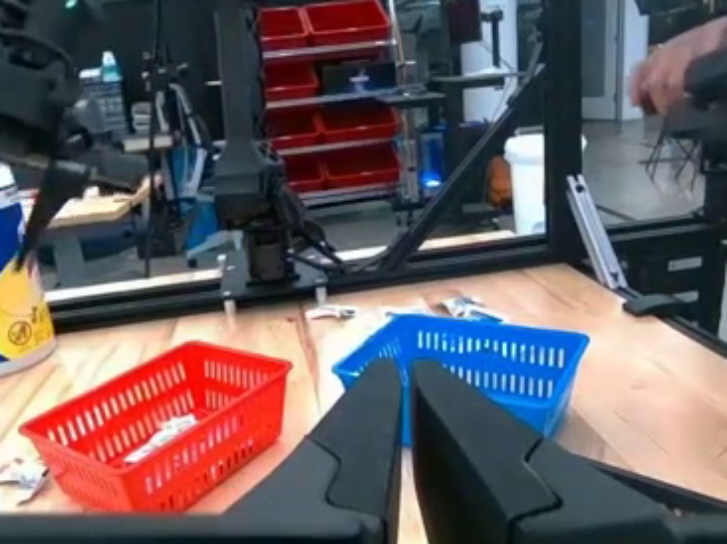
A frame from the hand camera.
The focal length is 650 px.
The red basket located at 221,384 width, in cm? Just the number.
16.1
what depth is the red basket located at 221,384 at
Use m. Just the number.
0.503
